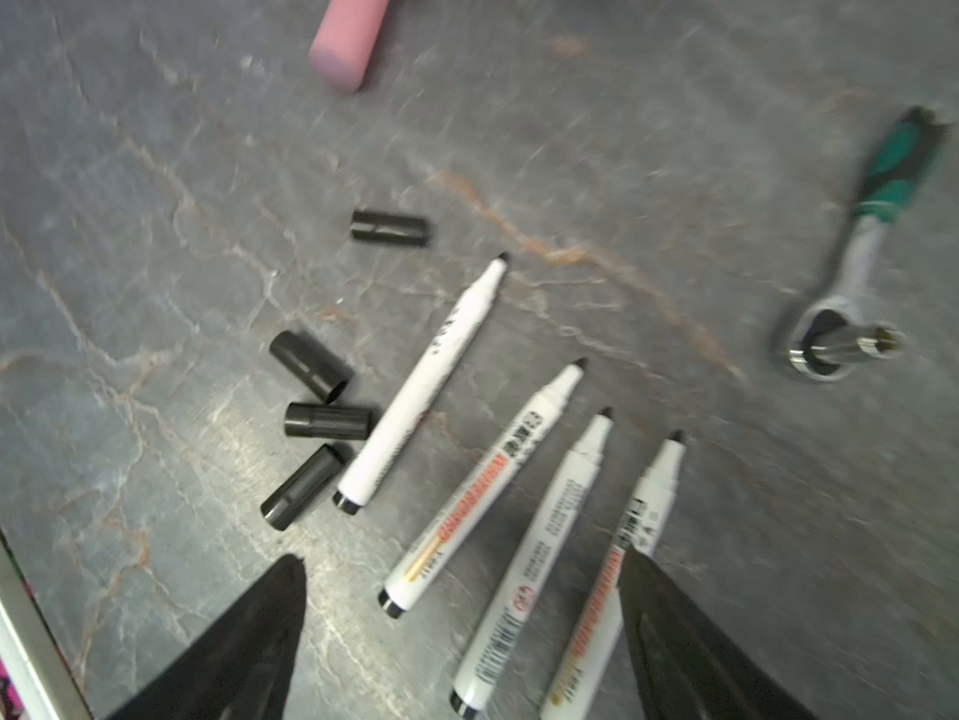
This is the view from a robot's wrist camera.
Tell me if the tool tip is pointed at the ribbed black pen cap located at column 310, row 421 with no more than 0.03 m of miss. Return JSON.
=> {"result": false}
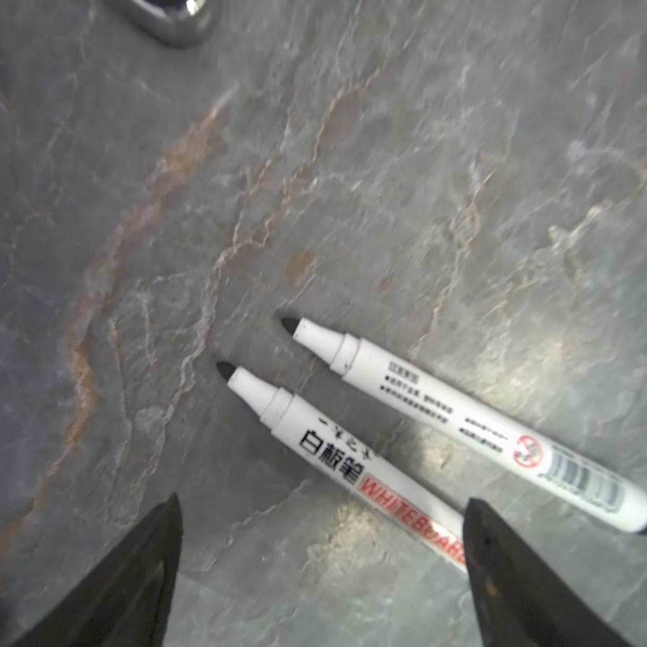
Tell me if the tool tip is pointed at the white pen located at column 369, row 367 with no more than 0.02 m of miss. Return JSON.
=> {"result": false}
